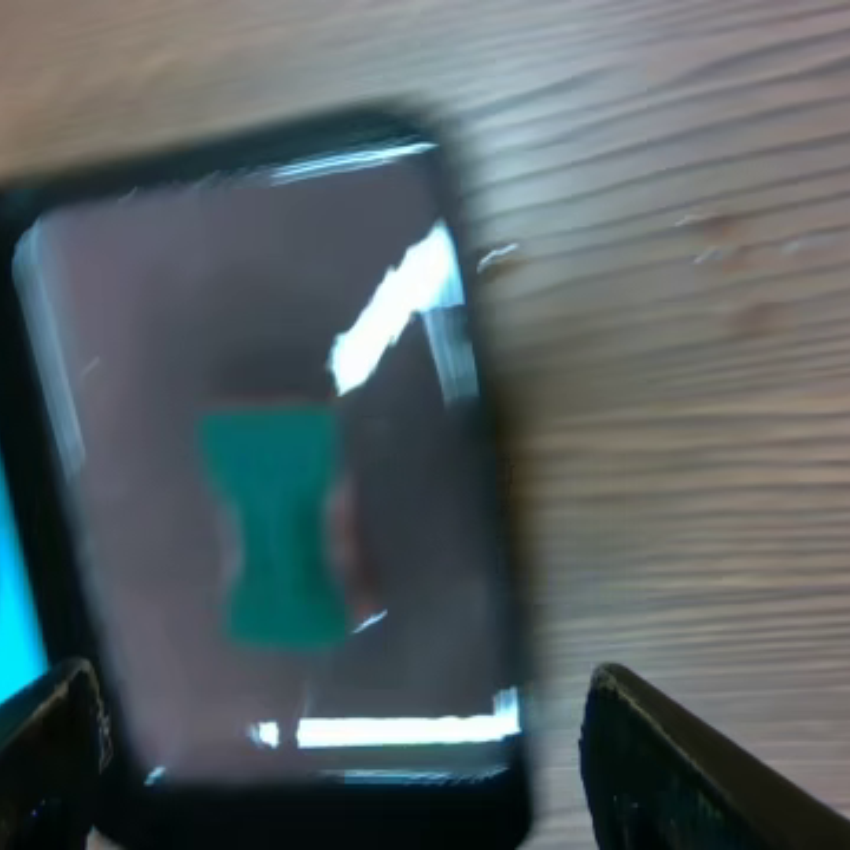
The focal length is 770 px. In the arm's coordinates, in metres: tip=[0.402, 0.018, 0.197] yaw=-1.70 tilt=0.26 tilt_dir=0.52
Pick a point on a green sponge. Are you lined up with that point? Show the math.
Green sponge: at (267, 445)
Spot straight below the gripper: (427, 401)
Gap right in the picture: about -0.062 m
Gap up in the picture: about -0.020 m
Picture right, in the arm's axes = (cos(yaw), sin(yaw)) = (cos(-1.70), sin(-1.70)) = (-0.129, -0.992)
Picture up, in the arm's axes = (-sin(yaw), cos(yaw)) = (0.992, -0.129)
Move = gap right * picture right + gap up * picture up = -0.062 * (-0.129, -0.992) + (-0.020) * (0.992, -0.129) = (-0.012, 0.064) m
Target = tip + move = (0.402, 0.018) + (-0.012, 0.064) = (0.390, 0.082) m
Length of the move = sqrt((-0.012)^2 + 0.064^2) = 0.065 m
Lined up (within 0.02 m)? 0.065 >= 0.02, so no
